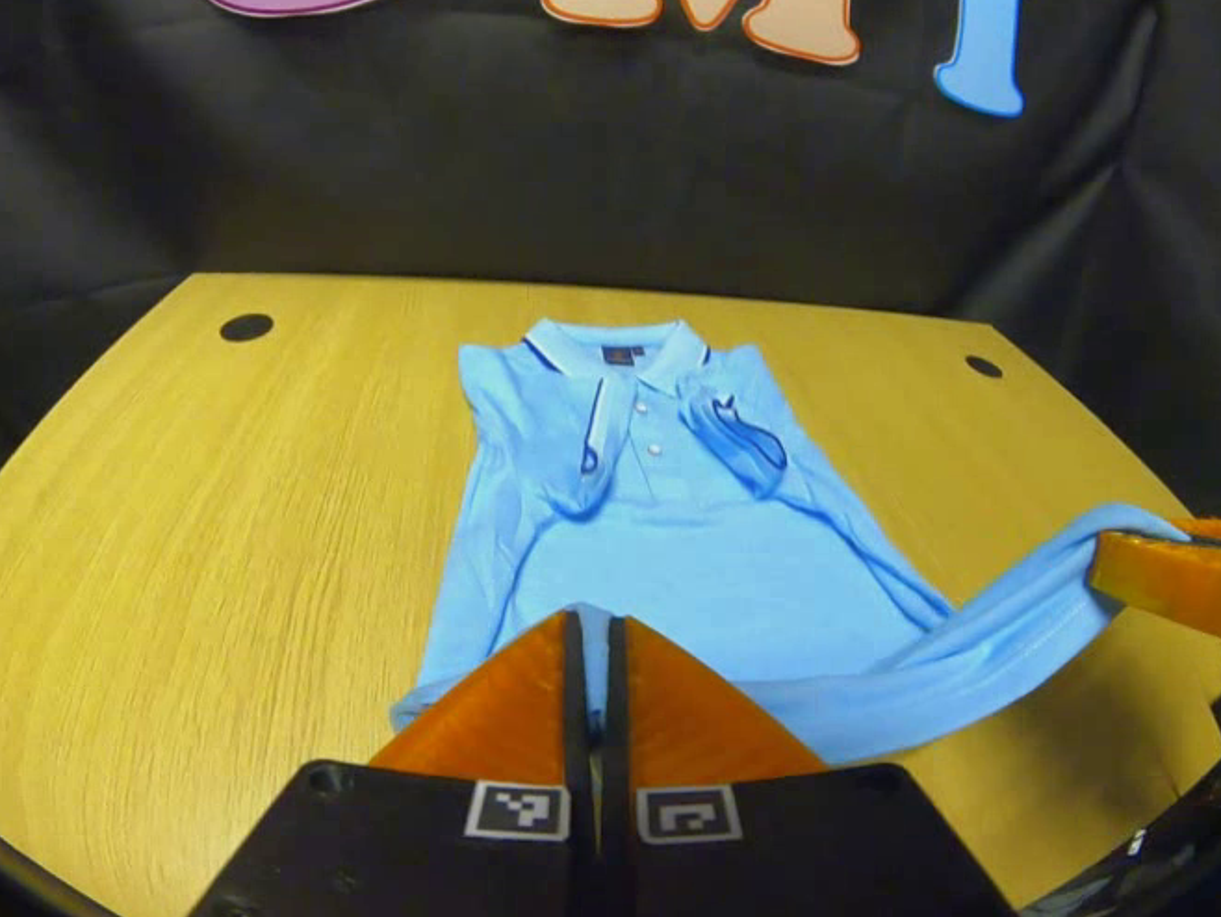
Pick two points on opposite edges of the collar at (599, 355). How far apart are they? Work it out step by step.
Actual size ≈ 15.7 cm
Endpoints: (538, 355), (709, 357)
Size in pixels = sqrt((709 - 538)^2 + (357 - 355)^2) = 171 px
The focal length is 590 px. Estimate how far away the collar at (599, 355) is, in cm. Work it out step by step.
Depth = focal length * actual size / size in pixels = 590 * 15.7 / 171 = 54.2 cm
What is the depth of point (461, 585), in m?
0.275
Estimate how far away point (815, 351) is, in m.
0.575
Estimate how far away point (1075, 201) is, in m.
0.642
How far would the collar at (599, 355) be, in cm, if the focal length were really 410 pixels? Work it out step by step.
Depth = focal length * actual size / size in pixels = 410 * 15.7 / 171 = 37.6 cm
